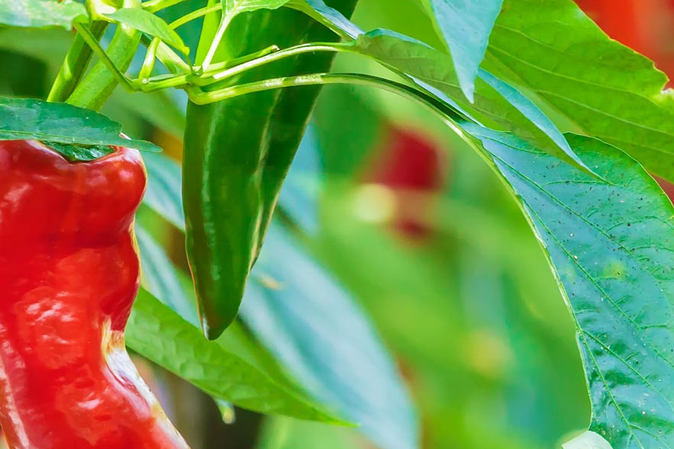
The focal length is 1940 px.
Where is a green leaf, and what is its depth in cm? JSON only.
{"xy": [623, 298], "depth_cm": 47.7}
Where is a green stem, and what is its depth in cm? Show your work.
Position in the image: (319, 81)
Opposite edges: (191, 99), (456, 113)
Span in the image = sqrt((456 - 191)^2 + (113 - 99)^2) = 265 px
Physical span ≈ 6.6 cm
Depth = focal length * physical span / span in the image = 1940 * 6.6 / 265 = 48.3 cm
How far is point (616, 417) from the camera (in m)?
0.468
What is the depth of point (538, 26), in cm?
50.5
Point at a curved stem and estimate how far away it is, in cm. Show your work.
Position in the image: (278, 57)
Opposite edges: (207, 75), (347, 44)
Span in the image = sqrt((347 - 207)^2 + (75 - 44)^2) = 143 px
Physical span ≈ 3.5 cm
Depth = focal length * physical span / span in the image = 1940 * 3.5 / 143 = 47.5 cm
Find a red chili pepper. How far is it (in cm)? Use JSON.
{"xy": [109, 426], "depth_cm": 49.2}
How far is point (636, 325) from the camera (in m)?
0.475
